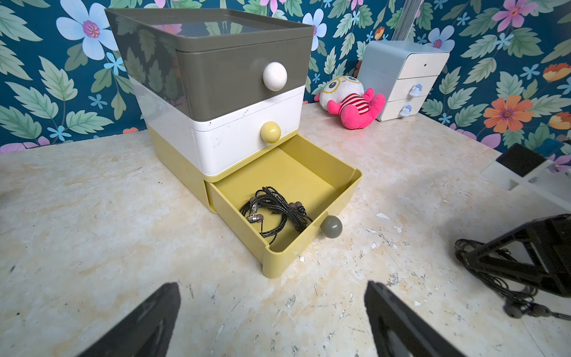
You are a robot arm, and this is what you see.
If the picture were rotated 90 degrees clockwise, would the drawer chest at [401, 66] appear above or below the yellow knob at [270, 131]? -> Below
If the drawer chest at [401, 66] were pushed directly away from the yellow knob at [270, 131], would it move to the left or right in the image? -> Right
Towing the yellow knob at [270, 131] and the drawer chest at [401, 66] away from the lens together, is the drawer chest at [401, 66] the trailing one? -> No
